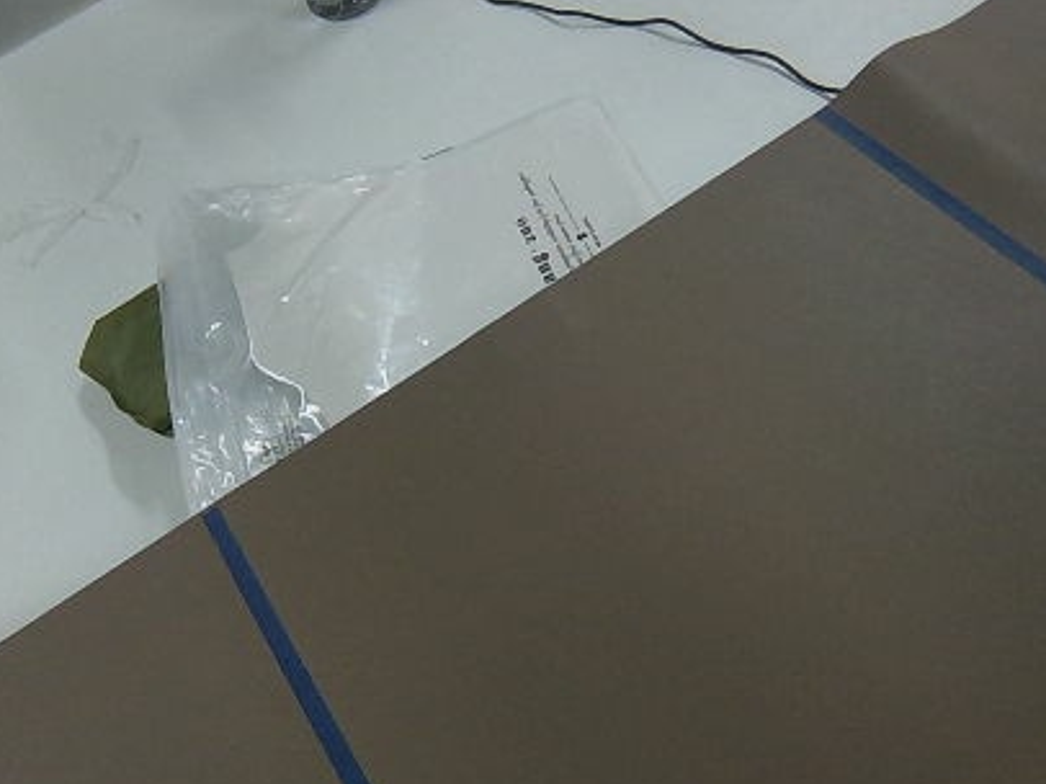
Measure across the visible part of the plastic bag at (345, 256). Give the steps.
Real span: about 36.0 cm
Opposite edges: (166, 371), (589, 101)
Span in pixels = sqrt((589 - 166)^2 + (371 - 101)^2) = 502 px
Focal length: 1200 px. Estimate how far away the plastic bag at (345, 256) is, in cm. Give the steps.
Distance from the camera = focal length * real span / span in pixels = 1200 * 36.0 / 502 = 86.1 cm
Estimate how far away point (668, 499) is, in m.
0.559
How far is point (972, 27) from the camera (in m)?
0.684
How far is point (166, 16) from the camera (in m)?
1.067
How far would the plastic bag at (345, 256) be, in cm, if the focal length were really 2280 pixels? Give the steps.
Distance from the camera = focal length * real span / span in pixels = 2280 * 36.0 / 502 = 163.5 cm
